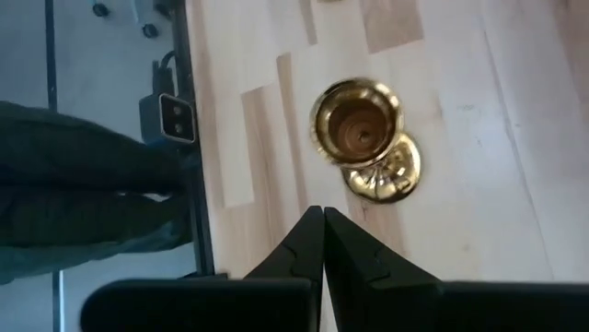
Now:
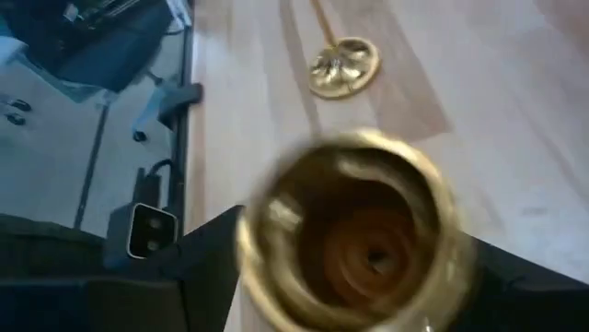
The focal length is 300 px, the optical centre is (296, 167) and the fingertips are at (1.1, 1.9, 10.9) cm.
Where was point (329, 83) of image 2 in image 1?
out of view
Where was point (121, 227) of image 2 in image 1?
[153, 113]
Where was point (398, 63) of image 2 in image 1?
out of view
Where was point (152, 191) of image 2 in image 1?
[168, 82]
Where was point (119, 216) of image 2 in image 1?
[147, 104]
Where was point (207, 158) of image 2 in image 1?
[211, 52]
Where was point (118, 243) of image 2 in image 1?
[152, 126]
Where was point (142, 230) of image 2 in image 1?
[169, 115]
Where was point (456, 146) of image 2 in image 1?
[424, 53]
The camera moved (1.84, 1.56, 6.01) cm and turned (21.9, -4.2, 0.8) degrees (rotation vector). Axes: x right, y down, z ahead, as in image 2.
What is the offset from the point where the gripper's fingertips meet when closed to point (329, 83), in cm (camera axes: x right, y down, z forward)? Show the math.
In image 1: out of view, so can't triangulate
Depth ≈ 25.7 cm
Right of the camera = (x − centre x) × depth ÷ focal length = (329 − 296) × 25.7 ÷ 300 = 2.8 cm
Down from the camera = (y − centre y) × depth ÷ focal length = (83 − 167) × 25.7 ÷ 300 = -7.2 cm
Offset = (right, down, depth) − fingertips = (2.8, -7.2, 25.7) − (1.1, 1.9, 10.9) = (1.7, -9.1, 14.8) cm
Between the fingers? no
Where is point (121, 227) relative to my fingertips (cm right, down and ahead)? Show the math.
In image 1: (153, 113)
Lens distortion: small
Corrected for the turn = (153, 113) rotated by (-21.9, 4.2, -0.8) degrees = (179, 231)
Parallax in x = 179 − 121 = 58 px
Pixels from centre = 179 − 296 = -117 px
Depth = (focal length × move right − pixels from centre × move ahead) ÷ parallax = (300 × 1.84 − (-117) × 6.01) ÷ 58 = (552 − (-703.17)) ÷ 58 = 1255.17 ÷ 58 = 21.6 cm
Right of the camera = (x − centre x) × depth ÷ focal length = (121 − 296) × 21.6 ÷ 300 = -12.6 cm
Down from the camera = (y − centre y) × depth ÷ focal length = (227 − 167) × 21.6 ÷ 300 = 4.3 cm
Offset = (right, down, depth) − fingertips = (-12.6, 4.3, 21.6) − (1.1, 1.9, 10.9) = (-13.7, 2.4, 10.7) cm
Between the fingers? no
